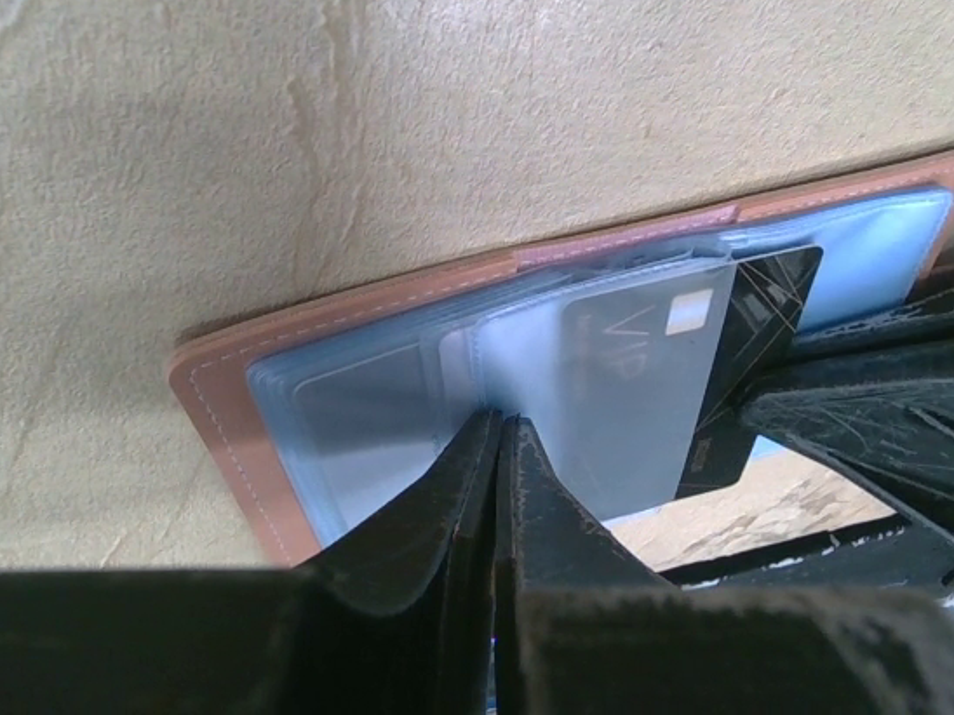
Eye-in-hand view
Suppose a hand passes sideways just in front of the lens, blocking the pale card at pixel column 610, row 385 later than the dark card at pixel column 766, row 289. From which side, right or left, did it enter?
Answer:
right
In Hebrew reading order, which of the pale card at pixel column 610, row 385 or the dark card at pixel column 766, row 289 would be read last?
Answer:
the pale card
